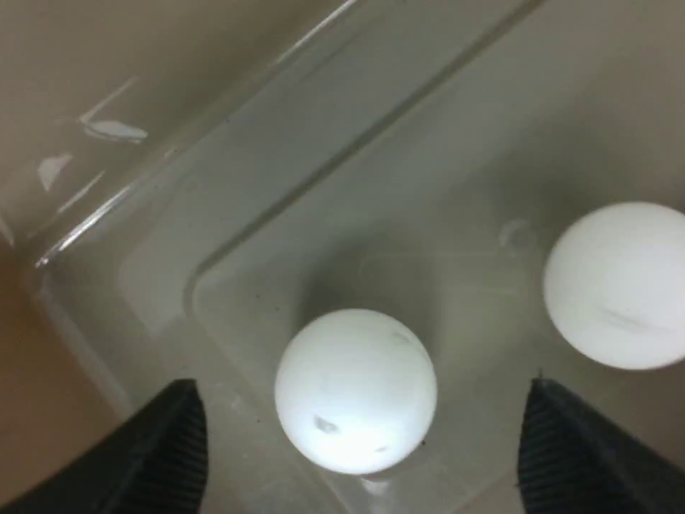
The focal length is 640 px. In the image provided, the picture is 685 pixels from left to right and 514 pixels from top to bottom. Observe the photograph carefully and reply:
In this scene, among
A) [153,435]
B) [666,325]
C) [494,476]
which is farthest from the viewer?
[494,476]

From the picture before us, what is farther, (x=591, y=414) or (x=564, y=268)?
(x=564, y=268)

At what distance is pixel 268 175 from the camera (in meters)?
0.174

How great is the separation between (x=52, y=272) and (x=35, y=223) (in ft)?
0.050

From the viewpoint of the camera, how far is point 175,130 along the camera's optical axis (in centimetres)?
17.3

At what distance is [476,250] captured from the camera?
16.9 centimetres

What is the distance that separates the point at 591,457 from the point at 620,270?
5.4 centimetres

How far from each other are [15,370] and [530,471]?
0.128m

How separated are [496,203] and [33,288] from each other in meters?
0.127

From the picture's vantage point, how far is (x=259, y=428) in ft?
0.557

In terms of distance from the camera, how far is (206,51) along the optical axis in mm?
154

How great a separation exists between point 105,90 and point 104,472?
0.093m

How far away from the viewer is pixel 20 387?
0.534ft

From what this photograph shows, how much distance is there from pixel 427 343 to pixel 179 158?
0.274 ft

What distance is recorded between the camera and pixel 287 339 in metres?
0.171

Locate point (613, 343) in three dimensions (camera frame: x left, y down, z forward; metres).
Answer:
(-0.055, 0.018, 0.132)

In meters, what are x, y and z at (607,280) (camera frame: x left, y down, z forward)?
(-0.053, 0.005, 0.130)

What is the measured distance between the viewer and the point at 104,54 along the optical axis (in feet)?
0.447

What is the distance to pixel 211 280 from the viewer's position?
17.3cm

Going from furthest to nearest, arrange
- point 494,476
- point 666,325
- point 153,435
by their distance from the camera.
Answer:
point 494,476, point 666,325, point 153,435

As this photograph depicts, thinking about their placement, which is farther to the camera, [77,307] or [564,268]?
[77,307]

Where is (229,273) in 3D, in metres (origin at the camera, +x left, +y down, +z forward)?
(0.030, 0.004, 0.173)

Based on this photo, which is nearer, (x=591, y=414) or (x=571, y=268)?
(x=591, y=414)
